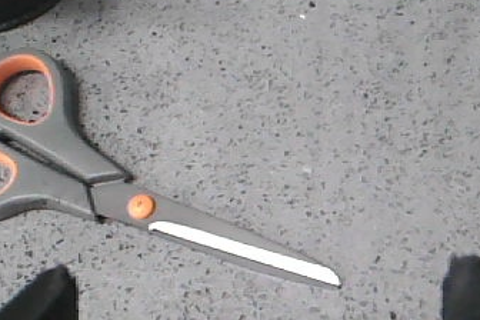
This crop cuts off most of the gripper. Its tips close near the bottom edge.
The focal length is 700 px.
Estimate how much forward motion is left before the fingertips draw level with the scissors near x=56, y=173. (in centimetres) Estimated 15.9 centimetres.
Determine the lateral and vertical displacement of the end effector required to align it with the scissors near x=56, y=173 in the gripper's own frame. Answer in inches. Go 3.3 inches to the left and 1.8 inches down.
